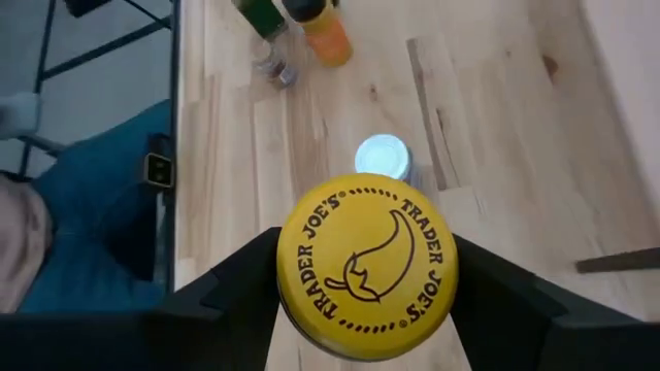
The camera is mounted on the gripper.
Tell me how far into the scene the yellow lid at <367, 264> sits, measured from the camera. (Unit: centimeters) 8.2 centimeters.
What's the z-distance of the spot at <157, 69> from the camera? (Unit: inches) It's roughly 69.6 inches from the lens.
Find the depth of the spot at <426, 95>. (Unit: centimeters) It's 39.1 centimeters away.
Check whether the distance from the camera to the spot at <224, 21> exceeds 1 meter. No
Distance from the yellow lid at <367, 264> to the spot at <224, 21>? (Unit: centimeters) Approximately 57.8 centimeters.
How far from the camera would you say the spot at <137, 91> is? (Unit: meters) Roughly 1.790 meters.
